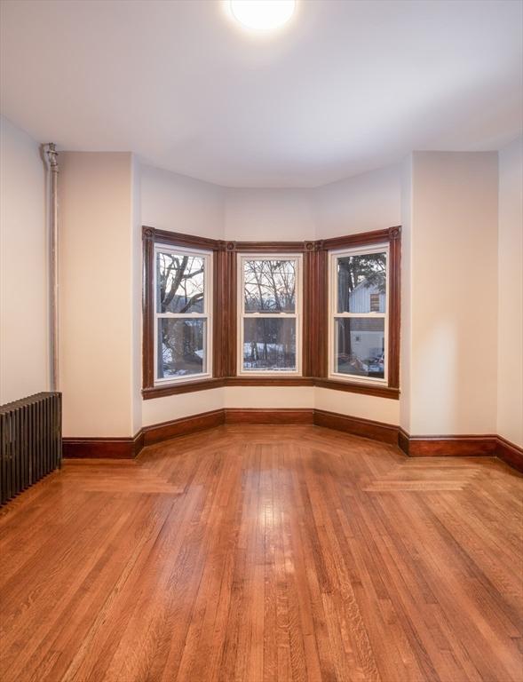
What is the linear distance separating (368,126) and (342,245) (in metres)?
1.46

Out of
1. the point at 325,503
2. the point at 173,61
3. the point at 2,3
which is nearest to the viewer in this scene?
the point at 2,3

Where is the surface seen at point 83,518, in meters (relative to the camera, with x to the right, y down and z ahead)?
(-1.19, 1.18, 2.63)

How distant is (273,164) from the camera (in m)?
3.95

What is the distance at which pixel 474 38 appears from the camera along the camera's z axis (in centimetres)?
220

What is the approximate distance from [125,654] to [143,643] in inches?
3.0

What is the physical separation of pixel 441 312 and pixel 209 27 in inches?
116

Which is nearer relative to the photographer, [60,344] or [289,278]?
[60,344]

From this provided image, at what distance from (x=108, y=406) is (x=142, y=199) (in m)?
2.08

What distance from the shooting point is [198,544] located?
7.58ft

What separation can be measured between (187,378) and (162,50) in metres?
3.10

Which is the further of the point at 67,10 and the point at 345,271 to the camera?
the point at 345,271

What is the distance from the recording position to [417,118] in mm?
3084

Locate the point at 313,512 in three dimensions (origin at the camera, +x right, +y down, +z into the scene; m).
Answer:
(0.35, 1.18, 2.69)

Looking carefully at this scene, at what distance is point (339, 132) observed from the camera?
330cm

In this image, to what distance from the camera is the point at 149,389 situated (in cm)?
408

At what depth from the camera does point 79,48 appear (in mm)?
2295

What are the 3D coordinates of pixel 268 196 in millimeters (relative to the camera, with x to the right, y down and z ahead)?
(85, -1732, 4727)

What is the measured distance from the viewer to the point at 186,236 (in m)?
4.34

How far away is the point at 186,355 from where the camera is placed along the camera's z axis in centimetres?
457

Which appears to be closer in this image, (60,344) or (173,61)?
(173,61)

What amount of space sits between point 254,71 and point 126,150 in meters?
1.68

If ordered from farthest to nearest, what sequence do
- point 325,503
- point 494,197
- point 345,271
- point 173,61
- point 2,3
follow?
point 345,271
point 494,197
point 325,503
point 173,61
point 2,3
